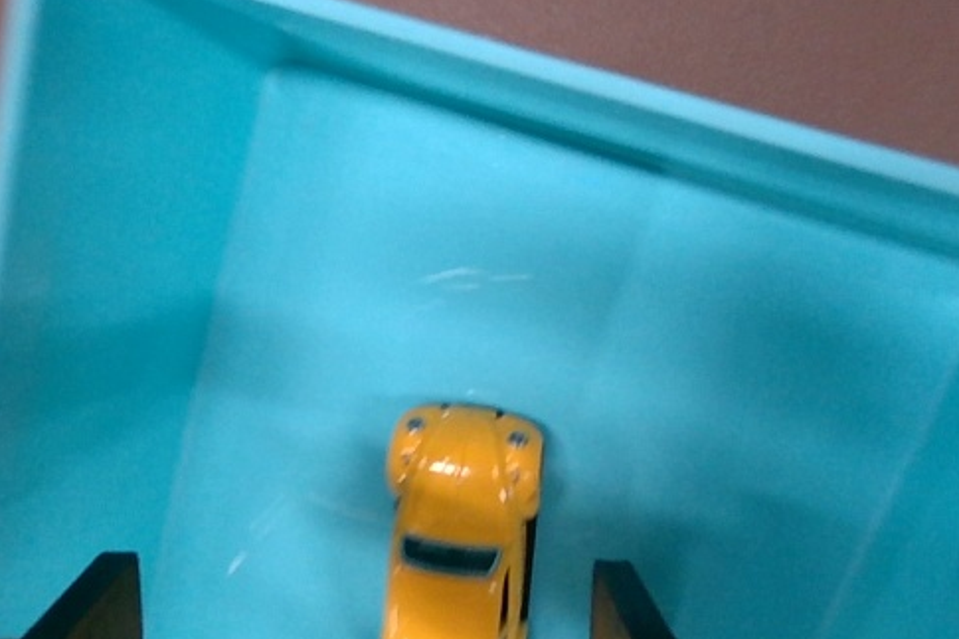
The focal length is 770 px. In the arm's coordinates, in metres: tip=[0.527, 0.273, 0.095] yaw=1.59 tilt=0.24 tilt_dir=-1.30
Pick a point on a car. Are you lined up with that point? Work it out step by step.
Car: pixel (463, 463)
Where the gripper would land: (431, 490)
Gap right in the picture ≈ 0.009 m
Gap up in the picture ≈ 0.008 m
Picture right, in the arm's axes = (cos(yaw), sin(yaw)) = (cos(1.59), sin(1.59)) = (-0.019, 1.000)
Picture up, in the arm's axes = (-sin(yaw), cos(yaw)) = (-1.000, -0.019)
Move = gap right × picture right + gap up × picture up = 0.009 × (-0.019, 1.000) + 0.008 × (-1.000, -0.019) = (-0.008, 0.009) m
Goal = tip + move = (0.527, 0.273) + (-0.008, 0.009) = (0.519, 0.282) m
Distance to move = √((-0.008)² + 0.009²) = 0.012 m
Lined up (within 0.02 m)? 0.012 < 0.02, so yes
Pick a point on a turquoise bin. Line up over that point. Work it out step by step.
Turquoise bin: pixel (283, 216)
Where the gripper would land: (431, 490)
Gap right in the picture ≈ -0.053 m
Gap up in the picture ≈ 0.081 m
Picture right, in the arm's axes = (cos(yaw), sin(yaw)) = (cos(1.59), sin(1.59)) = (-0.019, 1.000)
Picture up, in the arm's axes = (-sin(yaw), cos(yaw)) = (-1.000, -0.019)
Move = gap right × picture right + gap up × picture up = -0.053 × (-0.019, 1.000) + 0.081 × (-1.000, -0.019) = (-0.080, -0.055) m
Goal = tip + move = (0.527, 0.273) + (-0.080, -0.055) = (0.447, 0.218) m
Distance to move = √((-0.080)² + (-0.055)²) = 0.097 m
Lined up before moving (within 0.02 m)? 0.097 ≥ 0.02, so no
